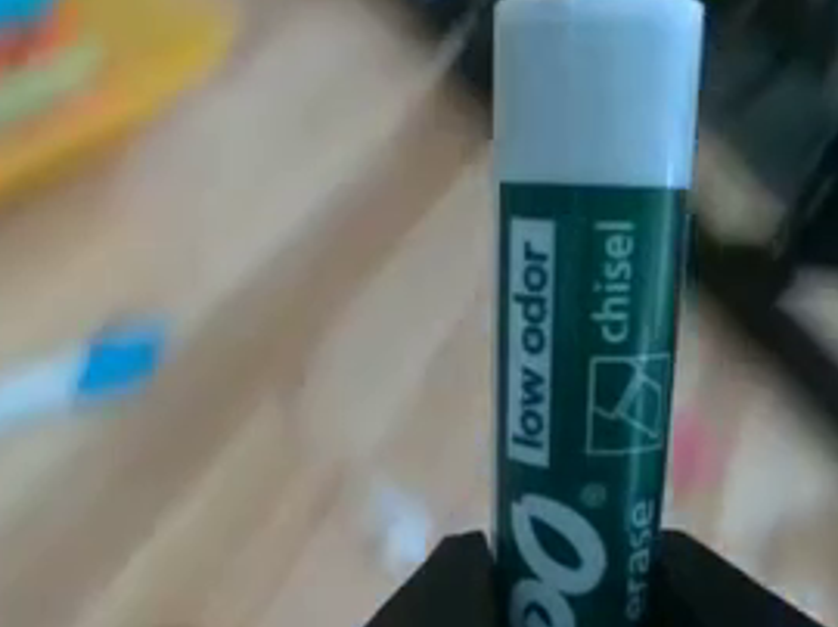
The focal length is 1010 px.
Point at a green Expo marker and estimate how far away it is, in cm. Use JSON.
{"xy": [594, 45], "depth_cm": 8.1}
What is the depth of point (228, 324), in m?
0.392
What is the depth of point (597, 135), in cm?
8.2
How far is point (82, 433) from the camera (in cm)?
33.0
